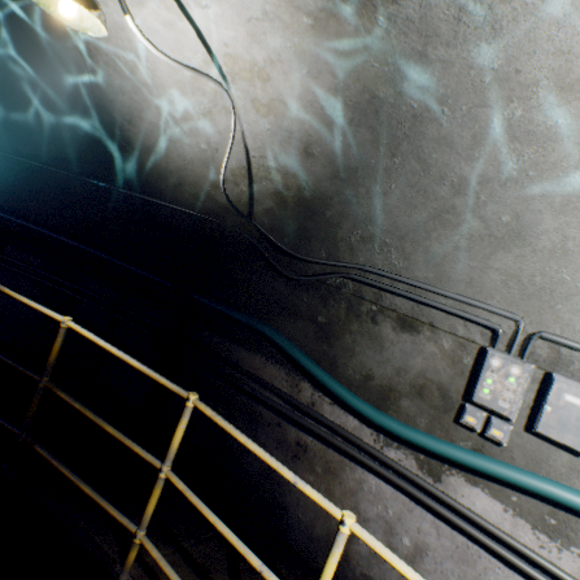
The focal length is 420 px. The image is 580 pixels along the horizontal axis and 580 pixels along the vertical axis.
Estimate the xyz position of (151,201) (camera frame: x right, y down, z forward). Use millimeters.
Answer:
(-1566, -1004, 4578)

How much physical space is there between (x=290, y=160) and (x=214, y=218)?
3.79 ft

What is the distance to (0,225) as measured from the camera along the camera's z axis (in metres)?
4.94

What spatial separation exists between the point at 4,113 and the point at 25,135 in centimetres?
32

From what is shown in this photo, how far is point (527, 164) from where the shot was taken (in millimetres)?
2447

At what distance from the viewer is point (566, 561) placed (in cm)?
270

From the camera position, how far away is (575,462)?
272 centimetres

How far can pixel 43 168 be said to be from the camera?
479 cm

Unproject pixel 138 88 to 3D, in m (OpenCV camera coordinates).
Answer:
(-1.49, -1.98, 3.92)

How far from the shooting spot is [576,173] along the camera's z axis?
230 centimetres

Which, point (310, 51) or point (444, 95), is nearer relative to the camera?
point (444, 95)

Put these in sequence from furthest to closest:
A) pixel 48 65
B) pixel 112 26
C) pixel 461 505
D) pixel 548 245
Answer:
pixel 48 65 → pixel 112 26 → pixel 461 505 → pixel 548 245

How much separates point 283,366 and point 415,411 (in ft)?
4.18

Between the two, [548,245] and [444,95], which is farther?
[548,245]

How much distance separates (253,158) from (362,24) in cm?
165

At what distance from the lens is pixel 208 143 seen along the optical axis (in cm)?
397

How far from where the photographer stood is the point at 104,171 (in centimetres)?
470

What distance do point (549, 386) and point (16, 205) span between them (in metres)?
5.67

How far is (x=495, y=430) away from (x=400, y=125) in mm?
2168

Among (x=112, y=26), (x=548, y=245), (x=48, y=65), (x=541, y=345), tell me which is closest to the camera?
(x=548, y=245)

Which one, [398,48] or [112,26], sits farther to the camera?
[112,26]

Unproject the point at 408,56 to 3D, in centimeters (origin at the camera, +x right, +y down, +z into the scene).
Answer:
(70, -140, 239)

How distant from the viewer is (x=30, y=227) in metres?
4.85
